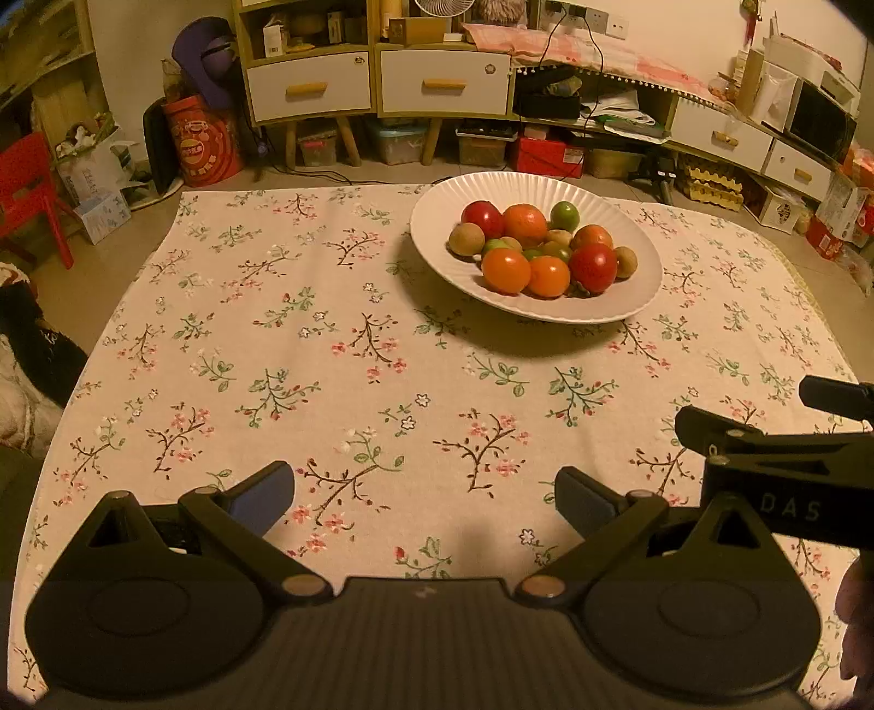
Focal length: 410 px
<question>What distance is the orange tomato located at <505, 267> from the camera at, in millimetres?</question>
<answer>260</answer>
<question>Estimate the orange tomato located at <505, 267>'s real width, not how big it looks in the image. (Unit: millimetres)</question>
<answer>35</answer>
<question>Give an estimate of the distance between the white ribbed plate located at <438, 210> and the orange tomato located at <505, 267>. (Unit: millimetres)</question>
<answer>103</answer>
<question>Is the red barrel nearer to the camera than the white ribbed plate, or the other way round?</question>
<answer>white ribbed plate</answer>
